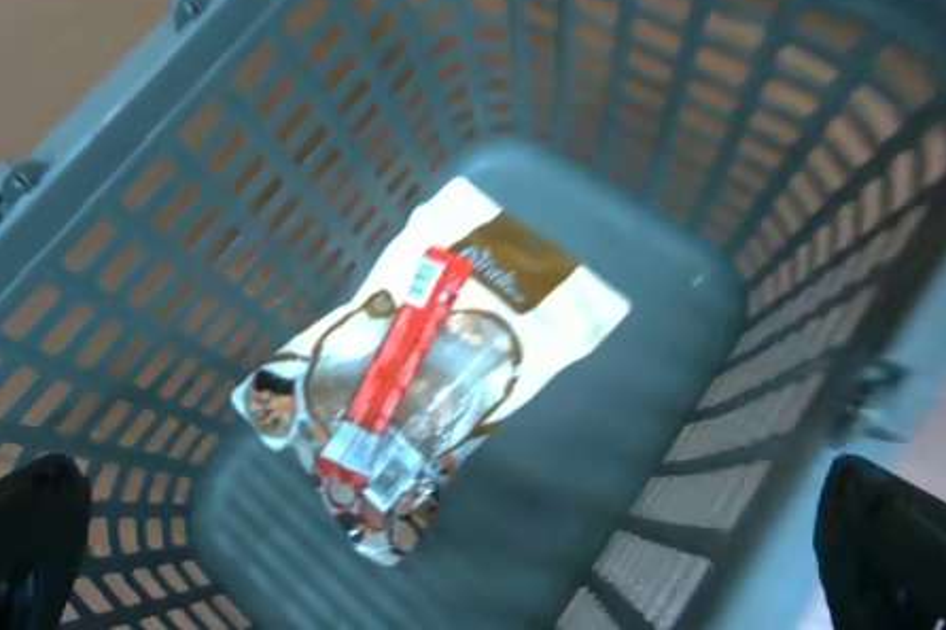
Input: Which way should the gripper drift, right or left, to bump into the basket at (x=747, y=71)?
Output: Right.
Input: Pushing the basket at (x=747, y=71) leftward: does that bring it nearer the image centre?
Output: Yes.
